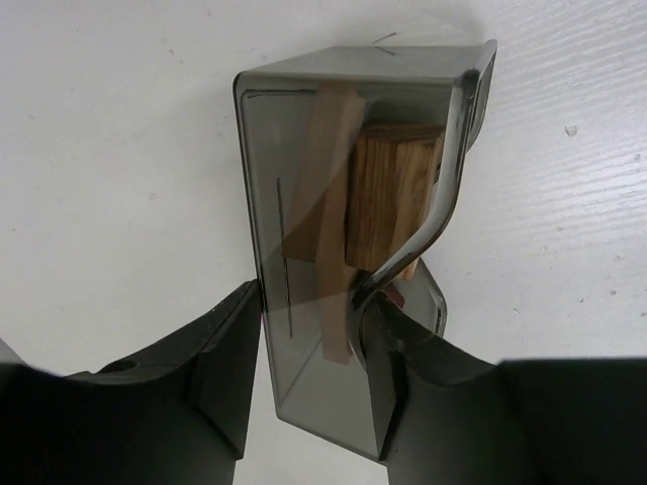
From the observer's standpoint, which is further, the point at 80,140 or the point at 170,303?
the point at 170,303

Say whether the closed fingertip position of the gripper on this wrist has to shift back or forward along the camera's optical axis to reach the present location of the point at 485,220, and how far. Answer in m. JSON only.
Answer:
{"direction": "forward", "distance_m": 0.033}

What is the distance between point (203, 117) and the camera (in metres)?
0.190

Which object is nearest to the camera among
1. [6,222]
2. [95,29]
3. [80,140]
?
[95,29]

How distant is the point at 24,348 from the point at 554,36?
17.46 inches

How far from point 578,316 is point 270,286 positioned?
15.6 centimetres

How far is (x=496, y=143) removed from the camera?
163 mm

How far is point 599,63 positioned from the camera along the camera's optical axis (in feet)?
0.460

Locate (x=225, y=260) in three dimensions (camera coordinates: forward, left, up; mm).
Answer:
(235, 60, -7)

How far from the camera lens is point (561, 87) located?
0.147 meters

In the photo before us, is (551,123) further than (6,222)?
No

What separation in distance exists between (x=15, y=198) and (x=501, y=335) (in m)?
0.309

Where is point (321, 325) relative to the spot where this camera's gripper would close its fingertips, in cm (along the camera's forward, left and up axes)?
(0.0, -0.4, -1.3)

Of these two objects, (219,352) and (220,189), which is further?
(220,189)

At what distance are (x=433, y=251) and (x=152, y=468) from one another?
0.526 ft

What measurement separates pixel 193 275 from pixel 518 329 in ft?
0.631

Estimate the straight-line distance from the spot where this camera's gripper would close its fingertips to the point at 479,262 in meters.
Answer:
0.093

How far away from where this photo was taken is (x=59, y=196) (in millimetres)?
242

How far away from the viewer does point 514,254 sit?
0.187 m

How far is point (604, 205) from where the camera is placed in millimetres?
165

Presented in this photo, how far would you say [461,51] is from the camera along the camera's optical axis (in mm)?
144

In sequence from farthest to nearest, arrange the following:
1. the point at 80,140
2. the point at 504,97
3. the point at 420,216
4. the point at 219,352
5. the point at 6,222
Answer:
the point at 6,222 → the point at 80,140 → the point at 504,97 → the point at 420,216 → the point at 219,352

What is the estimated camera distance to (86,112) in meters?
0.205

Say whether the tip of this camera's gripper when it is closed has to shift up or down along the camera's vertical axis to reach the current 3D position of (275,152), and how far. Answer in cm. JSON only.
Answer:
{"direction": "up", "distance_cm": 4.7}

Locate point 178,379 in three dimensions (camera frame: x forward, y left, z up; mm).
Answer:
(69, 26, -23)

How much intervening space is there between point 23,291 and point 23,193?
100mm

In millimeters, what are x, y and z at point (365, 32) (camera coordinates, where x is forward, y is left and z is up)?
(154, -15, 84)
